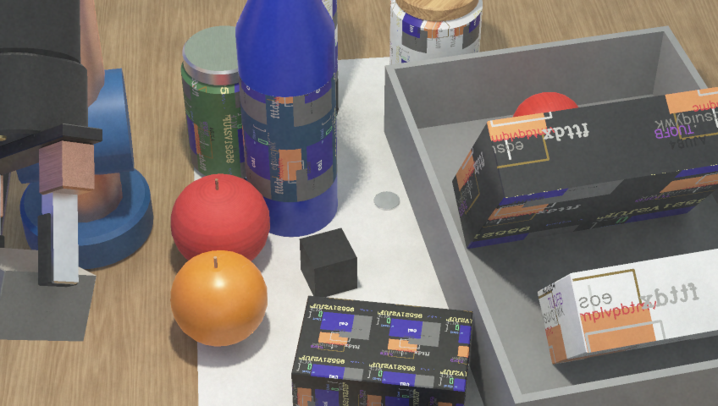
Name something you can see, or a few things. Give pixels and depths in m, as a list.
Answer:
- coin (386, 200): 1.222 m
- jar (213, 101): 1.176 m

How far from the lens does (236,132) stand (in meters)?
1.200

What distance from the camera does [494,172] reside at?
1.053 metres

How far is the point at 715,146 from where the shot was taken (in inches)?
41.96

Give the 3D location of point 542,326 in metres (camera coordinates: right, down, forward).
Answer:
(0.143, 0.096, 1.117)

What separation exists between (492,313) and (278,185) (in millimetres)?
199

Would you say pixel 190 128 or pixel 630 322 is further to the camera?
pixel 190 128

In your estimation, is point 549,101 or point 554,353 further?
point 549,101

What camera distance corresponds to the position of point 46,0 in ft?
2.165

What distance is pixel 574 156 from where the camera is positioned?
3.449 feet

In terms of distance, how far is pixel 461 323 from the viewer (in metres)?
1.041

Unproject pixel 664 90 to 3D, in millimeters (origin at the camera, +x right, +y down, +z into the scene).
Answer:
(276, -102, 1296)

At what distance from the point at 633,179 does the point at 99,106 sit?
406 millimetres

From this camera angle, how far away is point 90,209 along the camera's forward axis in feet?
3.781

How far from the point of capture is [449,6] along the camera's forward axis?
124.3 centimetres

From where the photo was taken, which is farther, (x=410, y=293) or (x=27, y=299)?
(x=410, y=293)

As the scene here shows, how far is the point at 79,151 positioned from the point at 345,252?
513 mm

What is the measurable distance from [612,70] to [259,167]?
0.352m
